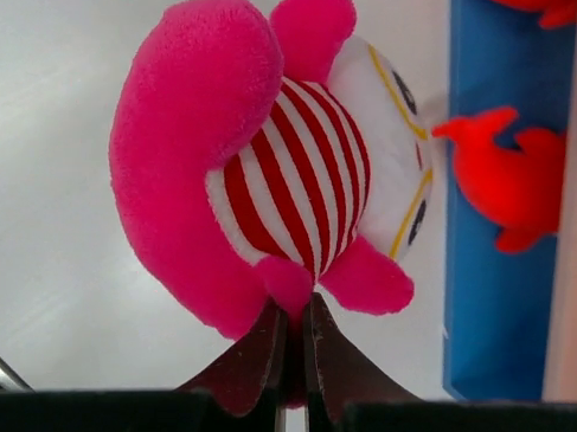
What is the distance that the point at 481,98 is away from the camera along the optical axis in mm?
405

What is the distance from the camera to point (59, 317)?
0.35 metres

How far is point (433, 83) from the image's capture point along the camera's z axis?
39.8 centimetres

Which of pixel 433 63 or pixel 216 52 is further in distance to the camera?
pixel 433 63

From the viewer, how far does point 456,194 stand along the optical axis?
1.371 feet

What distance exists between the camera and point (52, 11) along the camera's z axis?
0.31m

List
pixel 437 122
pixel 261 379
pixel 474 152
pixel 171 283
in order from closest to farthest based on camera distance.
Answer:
pixel 261 379, pixel 171 283, pixel 474 152, pixel 437 122

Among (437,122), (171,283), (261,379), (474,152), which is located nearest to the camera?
(261,379)

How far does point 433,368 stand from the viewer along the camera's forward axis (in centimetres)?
47.1

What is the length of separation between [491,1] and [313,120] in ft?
1.03

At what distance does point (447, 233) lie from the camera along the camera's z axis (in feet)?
1.43

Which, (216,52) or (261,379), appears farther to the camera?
(216,52)

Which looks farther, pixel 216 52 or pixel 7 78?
pixel 7 78

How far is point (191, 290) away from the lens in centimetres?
13.5

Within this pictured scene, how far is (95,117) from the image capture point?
1.081 feet

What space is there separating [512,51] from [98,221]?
0.37 metres

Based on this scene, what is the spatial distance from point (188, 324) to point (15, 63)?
223 mm

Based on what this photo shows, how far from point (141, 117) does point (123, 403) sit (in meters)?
0.10

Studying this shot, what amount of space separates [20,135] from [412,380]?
40.8cm

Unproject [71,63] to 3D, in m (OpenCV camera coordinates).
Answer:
(-0.144, -0.102, 0.318)

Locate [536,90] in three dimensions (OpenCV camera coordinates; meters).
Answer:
(0.226, -0.115, 0.416)

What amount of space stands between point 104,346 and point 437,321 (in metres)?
0.31

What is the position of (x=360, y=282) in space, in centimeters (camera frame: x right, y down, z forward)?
(2.8, 2.6, 18.1)
